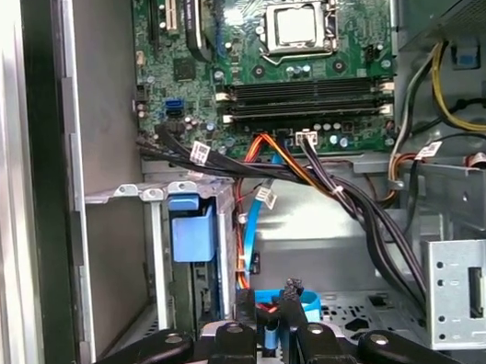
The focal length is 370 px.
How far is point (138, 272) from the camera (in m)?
0.341
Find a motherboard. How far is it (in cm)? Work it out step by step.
Location: (262, 32)
Edges: (135, 46), (391, 46)
Apparent size = 391 - 135 = 256 px
Real size ≈ 24.4 cm
Distance from the camera = focal length * real size / apparent size = 370 * 24.4 / 256 = 35.3 cm
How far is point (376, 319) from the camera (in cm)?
31.5
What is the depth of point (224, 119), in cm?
32.6
